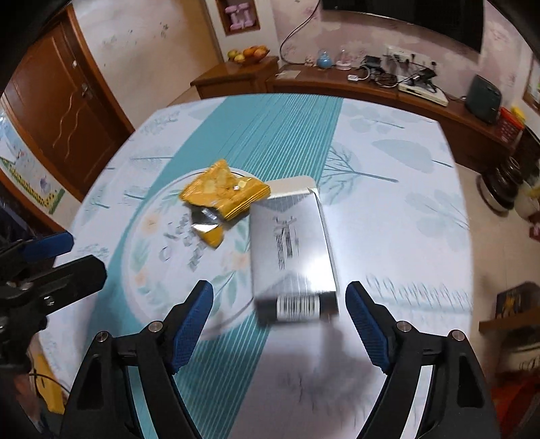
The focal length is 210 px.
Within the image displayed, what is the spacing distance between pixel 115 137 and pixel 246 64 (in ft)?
5.653

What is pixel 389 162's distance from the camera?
0.239 m

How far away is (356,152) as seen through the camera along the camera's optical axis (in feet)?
0.831

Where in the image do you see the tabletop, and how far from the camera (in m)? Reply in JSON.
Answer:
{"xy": [388, 209], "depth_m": 0.205}

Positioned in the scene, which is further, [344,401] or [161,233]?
[161,233]

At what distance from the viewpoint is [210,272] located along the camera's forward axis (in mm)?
201

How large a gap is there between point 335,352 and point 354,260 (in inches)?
3.38

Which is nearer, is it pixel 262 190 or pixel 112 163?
pixel 262 190

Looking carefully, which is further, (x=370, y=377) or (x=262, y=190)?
(x=262, y=190)

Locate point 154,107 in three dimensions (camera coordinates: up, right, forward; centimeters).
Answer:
(152.6, -155.2, 190.4)

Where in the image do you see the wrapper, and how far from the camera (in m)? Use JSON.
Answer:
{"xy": [224, 196], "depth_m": 0.217}

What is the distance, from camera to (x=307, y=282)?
16.7cm

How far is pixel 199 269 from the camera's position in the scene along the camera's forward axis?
0.204 m

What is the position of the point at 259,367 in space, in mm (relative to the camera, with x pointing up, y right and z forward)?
(-118, -17, 150)

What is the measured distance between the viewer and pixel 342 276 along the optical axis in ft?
0.592

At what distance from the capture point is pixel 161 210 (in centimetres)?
25.4

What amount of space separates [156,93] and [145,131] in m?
2.337

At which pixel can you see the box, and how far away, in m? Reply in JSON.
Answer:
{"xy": [290, 243], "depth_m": 0.183}

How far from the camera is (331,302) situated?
0.164 m

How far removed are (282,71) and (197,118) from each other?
51.30 inches
